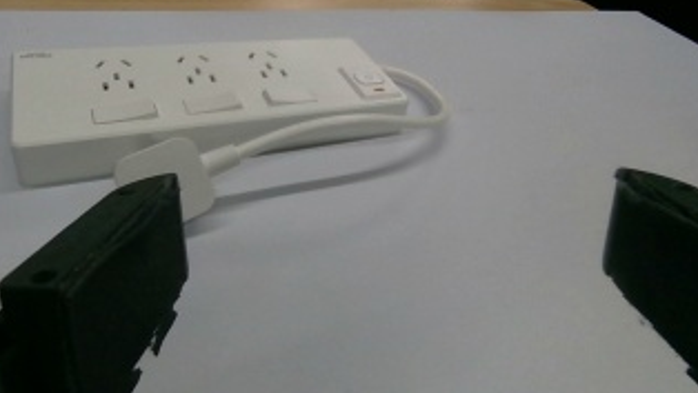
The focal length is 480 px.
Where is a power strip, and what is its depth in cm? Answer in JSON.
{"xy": [107, 101], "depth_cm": 24.7}
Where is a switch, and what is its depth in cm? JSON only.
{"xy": [136, 109], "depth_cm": 24.2}
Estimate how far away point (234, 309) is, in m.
0.20
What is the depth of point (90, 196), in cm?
23.0
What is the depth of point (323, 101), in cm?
28.6
